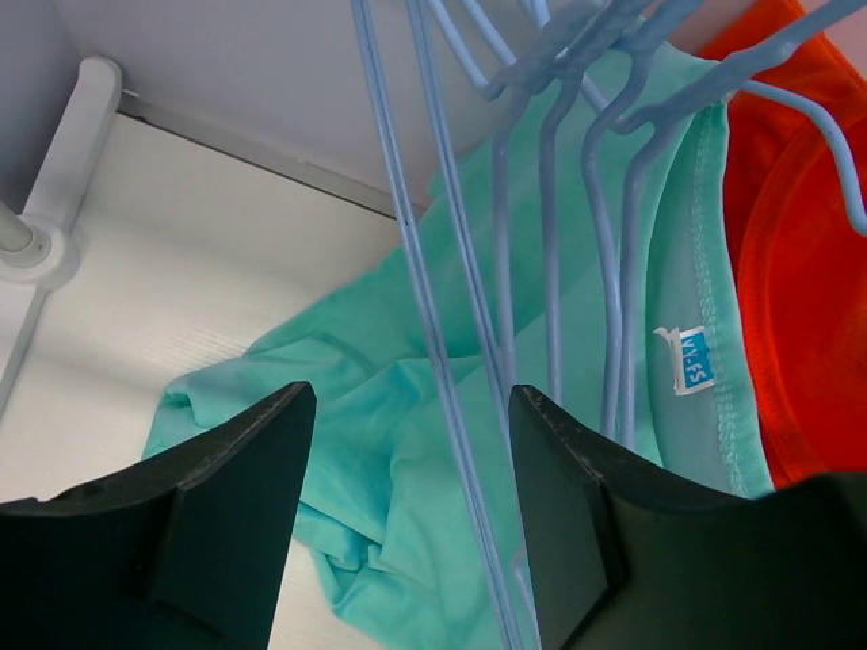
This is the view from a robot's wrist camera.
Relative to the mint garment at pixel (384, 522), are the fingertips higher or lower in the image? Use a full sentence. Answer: In the image, the fingertips appear higher than the mint garment at pixel (384, 522).
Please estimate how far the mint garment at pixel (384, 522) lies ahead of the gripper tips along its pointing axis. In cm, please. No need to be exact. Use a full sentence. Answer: Depth-wise, along the approach, the mint garment at pixel (384, 522) lies in front of the fingers by 6 cm.
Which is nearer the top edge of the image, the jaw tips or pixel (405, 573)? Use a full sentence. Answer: The jaw tips are nearer the top of the image than pixel (405, 573).
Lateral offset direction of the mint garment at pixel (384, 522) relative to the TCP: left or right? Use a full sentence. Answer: Measured against the claw, the mint garment at pixel (384, 522) lies left.
